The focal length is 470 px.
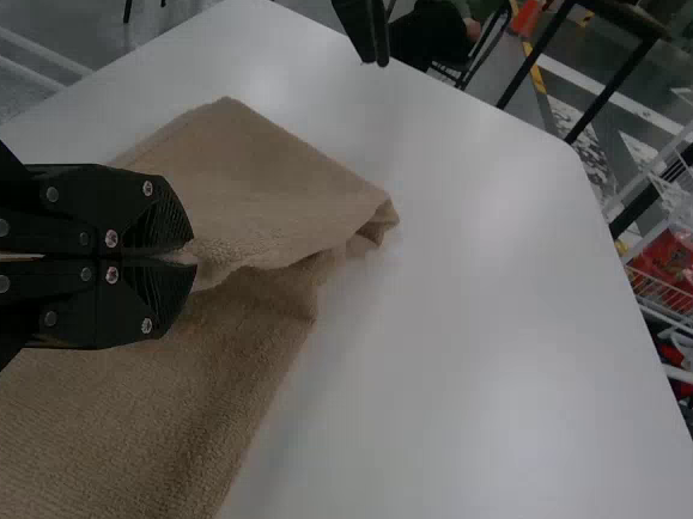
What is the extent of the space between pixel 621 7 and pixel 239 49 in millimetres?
1509

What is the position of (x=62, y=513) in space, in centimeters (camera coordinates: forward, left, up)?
(19.9, 11.9, -10.7)

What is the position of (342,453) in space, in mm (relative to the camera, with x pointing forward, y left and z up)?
(272, 2, -112)

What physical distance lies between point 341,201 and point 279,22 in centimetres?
43.0

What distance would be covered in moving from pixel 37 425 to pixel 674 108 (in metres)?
7.092

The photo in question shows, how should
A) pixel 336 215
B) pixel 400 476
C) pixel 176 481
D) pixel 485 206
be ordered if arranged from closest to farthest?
pixel 176 481, pixel 400 476, pixel 336 215, pixel 485 206

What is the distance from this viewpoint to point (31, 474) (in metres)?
0.205

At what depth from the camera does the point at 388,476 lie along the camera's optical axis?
0.891 feet

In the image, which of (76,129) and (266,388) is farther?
(76,129)

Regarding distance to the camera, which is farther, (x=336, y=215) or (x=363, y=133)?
(x=363, y=133)

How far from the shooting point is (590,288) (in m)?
0.490

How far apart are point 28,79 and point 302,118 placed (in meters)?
1.712

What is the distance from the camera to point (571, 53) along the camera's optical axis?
5.523 m

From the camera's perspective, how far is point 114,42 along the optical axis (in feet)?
6.784

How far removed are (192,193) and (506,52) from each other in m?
4.828

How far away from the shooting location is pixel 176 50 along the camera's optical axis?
52.0 cm

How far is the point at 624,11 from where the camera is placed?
1519mm

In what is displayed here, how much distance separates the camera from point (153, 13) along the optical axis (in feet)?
7.834

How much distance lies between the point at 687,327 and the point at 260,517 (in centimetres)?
164.7

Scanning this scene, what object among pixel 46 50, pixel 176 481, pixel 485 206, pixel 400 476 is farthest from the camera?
pixel 46 50

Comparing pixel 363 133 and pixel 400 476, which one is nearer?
pixel 400 476

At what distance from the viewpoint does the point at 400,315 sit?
1.196 feet

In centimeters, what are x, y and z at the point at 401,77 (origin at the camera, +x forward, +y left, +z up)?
(70.9, -8.3, 27.8)
